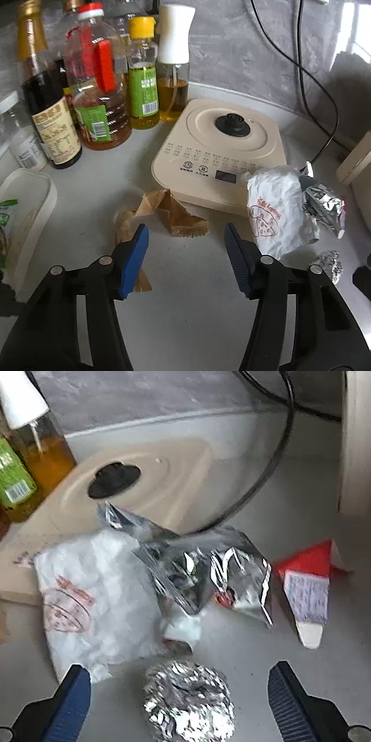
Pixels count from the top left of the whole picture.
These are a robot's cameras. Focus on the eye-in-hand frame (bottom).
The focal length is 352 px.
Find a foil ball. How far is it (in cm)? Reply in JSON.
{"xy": [188, 709], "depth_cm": 15.4}
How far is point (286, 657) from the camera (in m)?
0.189
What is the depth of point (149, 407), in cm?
36.3
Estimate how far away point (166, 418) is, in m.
0.366
